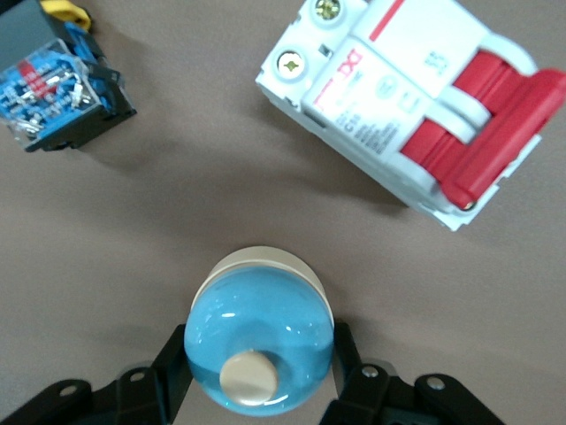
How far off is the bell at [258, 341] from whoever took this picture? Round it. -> approximately 12 cm
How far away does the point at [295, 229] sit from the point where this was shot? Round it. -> approximately 15 cm
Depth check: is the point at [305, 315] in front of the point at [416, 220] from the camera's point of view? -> yep
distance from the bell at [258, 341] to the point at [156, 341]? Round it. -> approximately 7 cm
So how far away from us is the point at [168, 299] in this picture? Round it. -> approximately 15 cm
